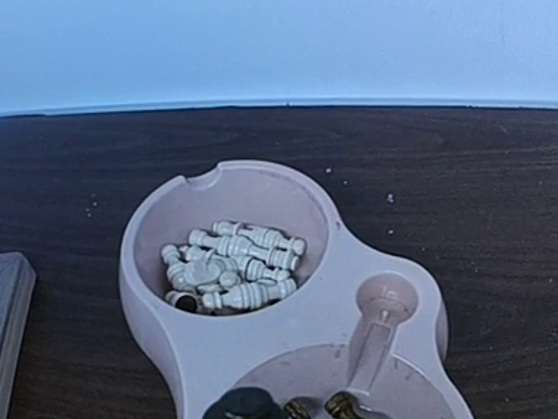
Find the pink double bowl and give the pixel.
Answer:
[240,347]

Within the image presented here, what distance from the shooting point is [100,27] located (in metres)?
0.477

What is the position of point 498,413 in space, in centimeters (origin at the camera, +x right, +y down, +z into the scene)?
(13.0, 11.9, 25.6)

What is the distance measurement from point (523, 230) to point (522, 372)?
12.1 cm

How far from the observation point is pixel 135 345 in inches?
12.08

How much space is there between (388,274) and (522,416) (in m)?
0.120

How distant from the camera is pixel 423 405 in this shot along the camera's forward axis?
0.228 m

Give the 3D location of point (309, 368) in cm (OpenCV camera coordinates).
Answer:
(1.7, 8.2, 25.0)

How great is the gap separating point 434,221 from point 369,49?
0.204 meters

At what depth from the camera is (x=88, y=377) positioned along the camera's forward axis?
289 millimetres

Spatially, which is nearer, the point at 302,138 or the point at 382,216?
the point at 382,216

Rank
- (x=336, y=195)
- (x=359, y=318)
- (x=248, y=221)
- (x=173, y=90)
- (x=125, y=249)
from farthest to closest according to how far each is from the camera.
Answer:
(x=173, y=90)
(x=336, y=195)
(x=248, y=221)
(x=125, y=249)
(x=359, y=318)

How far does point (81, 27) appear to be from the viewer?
1.565 ft

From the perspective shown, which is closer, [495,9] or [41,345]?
[41,345]

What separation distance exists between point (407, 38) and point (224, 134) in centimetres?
20.5

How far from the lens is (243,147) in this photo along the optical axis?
44.7cm

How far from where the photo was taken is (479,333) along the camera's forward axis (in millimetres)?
296

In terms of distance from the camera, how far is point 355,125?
46.0cm
